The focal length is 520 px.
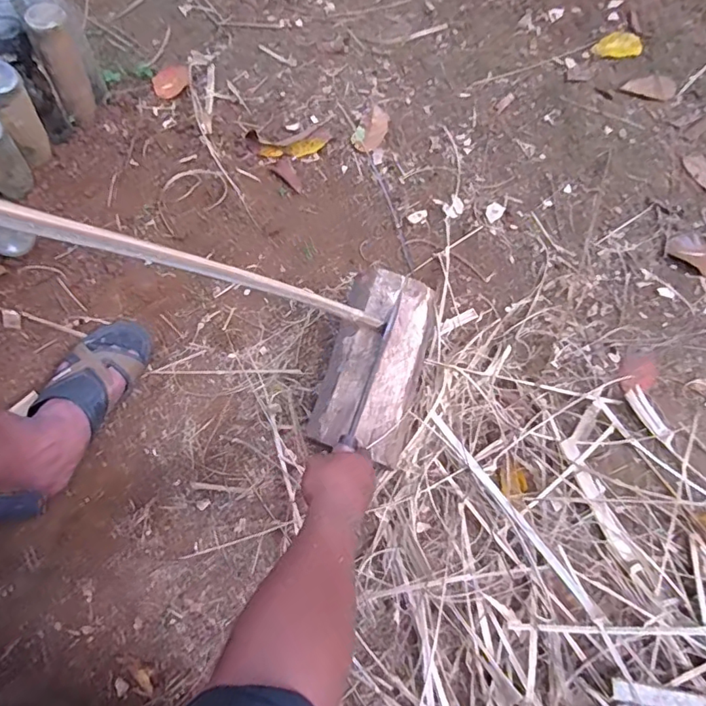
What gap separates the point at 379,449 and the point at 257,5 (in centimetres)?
98.7

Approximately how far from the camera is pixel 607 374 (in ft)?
2.80

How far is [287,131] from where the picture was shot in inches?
38.34

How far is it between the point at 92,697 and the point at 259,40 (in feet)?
3.79

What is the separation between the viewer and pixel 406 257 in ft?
3.02

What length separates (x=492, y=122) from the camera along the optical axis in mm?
1038

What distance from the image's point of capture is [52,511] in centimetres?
72.4

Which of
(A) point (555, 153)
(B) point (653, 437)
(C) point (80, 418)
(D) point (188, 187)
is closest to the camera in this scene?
(C) point (80, 418)

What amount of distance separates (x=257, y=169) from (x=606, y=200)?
64.3 centimetres

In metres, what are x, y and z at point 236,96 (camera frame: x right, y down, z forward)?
(-0.227, -0.494, 1.010)

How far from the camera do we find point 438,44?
1101 mm

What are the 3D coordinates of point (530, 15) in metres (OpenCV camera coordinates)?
(0.376, -0.720, 1.148)

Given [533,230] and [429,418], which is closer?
[429,418]

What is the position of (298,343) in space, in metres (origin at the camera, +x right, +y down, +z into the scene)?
(-0.091, -0.014, 0.844)

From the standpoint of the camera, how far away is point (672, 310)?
91.3 cm

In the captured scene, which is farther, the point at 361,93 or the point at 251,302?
the point at 361,93

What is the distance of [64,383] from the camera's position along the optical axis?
718 mm

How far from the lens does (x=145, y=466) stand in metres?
0.76

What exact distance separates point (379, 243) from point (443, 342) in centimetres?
21.6

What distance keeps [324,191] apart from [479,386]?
43.8 cm

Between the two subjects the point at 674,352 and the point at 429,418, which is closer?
the point at 429,418

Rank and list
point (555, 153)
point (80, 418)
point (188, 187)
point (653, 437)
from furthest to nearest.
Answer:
point (555, 153), point (188, 187), point (653, 437), point (80, 418)

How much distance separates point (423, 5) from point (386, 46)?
0.15 m
